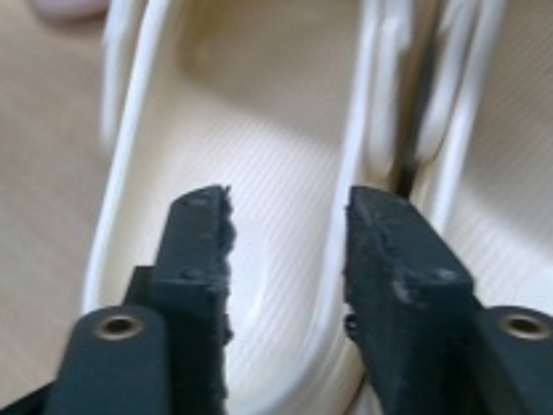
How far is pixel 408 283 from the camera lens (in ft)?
0.254

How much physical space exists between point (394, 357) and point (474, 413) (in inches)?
0.48

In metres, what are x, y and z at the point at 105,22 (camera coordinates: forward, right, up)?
(0.315, -0.096, 0.103)

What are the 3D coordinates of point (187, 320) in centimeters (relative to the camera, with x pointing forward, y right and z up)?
(7.8, -1.2, -1.5)

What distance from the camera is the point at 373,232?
0.092m

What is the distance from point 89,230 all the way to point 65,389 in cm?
18.6

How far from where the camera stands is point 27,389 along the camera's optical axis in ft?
0.656

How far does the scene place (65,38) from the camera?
0.312 metres

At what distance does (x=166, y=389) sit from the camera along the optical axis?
6.2cm

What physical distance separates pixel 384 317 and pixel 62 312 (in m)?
0.165

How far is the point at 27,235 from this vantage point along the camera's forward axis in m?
0.239

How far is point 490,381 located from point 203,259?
4.1cm

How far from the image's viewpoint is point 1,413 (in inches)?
2.60

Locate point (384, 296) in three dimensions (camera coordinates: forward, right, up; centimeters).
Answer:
(8.5, 1.6, -1.3)

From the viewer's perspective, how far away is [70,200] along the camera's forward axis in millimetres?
247

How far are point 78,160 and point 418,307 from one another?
8.50 inches

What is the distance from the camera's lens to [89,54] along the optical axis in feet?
0.991
